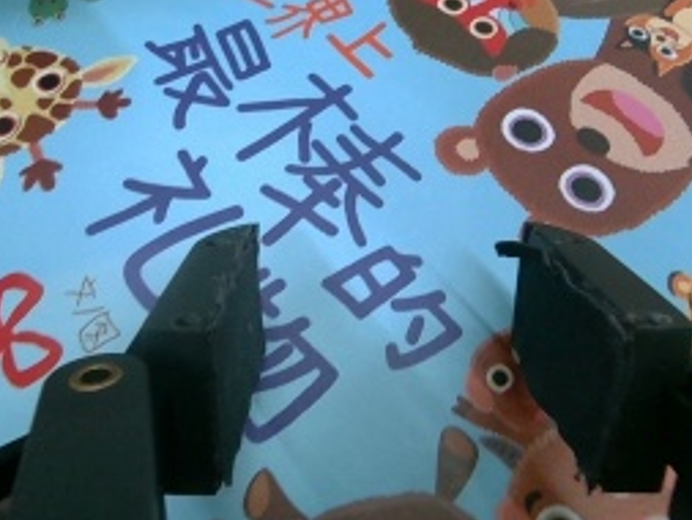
point-to-point distance point (67, 283)–the light blue cover at (310, 113)	6 cm
depth reading for the light blue cover at (310, 113)	13 cm
point (151, 138) depth (from camera)	13 cm
sensor-to-point (657, 286) distance	11 cm
point (67, 283) depth	11 cm
viewer distance to point (417, 154)	13 cm
distance from point (417, 154) to point (592, 195)	4 cm
